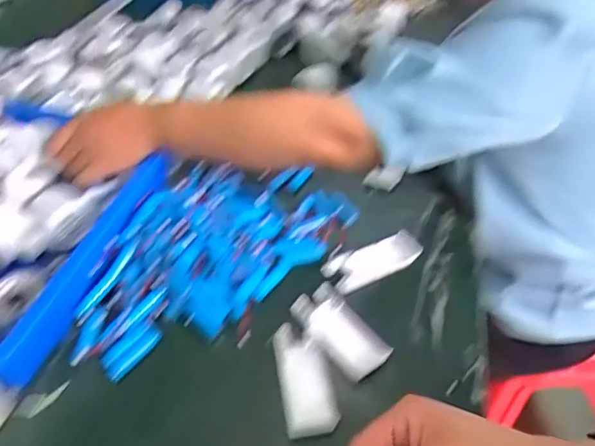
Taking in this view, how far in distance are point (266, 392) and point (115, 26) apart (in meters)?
0.782

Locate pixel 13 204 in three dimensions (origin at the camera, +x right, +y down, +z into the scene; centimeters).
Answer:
(-31.3, -2.0, 56.4)

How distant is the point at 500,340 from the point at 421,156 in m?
0.347

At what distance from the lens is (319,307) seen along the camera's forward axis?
531 mm

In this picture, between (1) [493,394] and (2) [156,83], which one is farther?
(1) [493,394]

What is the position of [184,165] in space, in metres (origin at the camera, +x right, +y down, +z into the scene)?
(-0.138, -0.070, 0.624)

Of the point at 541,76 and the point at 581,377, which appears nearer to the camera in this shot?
the point at 541,76

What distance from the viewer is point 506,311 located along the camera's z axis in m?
0.720

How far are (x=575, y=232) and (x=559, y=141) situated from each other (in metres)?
0.151

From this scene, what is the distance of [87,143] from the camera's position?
57.8 cm

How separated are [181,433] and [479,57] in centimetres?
45.2

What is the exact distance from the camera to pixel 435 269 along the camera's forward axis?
58.4 centimetres

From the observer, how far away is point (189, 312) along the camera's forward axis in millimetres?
518

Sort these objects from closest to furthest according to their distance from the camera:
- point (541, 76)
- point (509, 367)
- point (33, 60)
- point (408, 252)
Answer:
point (541, 76) → point (408, 252) → point (509, 367) → point (33, 60)

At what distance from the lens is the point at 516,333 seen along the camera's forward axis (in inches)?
28.49

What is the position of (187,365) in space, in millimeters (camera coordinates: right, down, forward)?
(-108, 141, 507)

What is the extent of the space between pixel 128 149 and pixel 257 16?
0.601m

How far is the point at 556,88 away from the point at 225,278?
0.372 meters

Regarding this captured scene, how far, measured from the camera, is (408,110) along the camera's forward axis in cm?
49.5

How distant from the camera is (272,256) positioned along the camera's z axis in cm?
58.4

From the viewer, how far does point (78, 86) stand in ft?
2.711

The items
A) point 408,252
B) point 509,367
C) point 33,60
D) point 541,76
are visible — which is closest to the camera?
point 541,76

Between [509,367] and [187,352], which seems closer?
[187,352]
